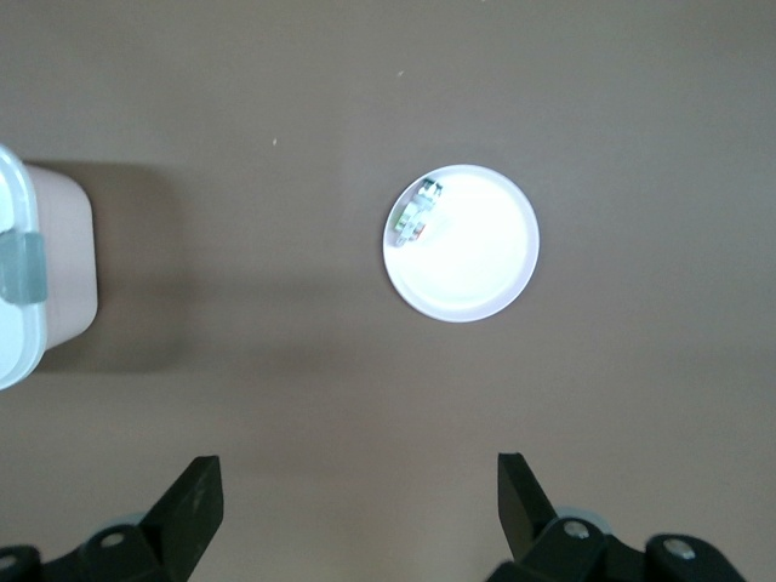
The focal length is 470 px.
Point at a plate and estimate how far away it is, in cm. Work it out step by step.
Pixel: (469, 263)
Opposite edges: (461, 165), (461, 321)
Apparent size = 321 - 165 = 156 px
True size ≈ 18.5 cm
Depth = focal length · true size / apparent size = 470 · 18.5 / 156 = 55.7 cm
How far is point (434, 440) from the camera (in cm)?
60.5
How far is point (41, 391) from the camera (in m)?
0.59
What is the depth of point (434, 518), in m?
0.62
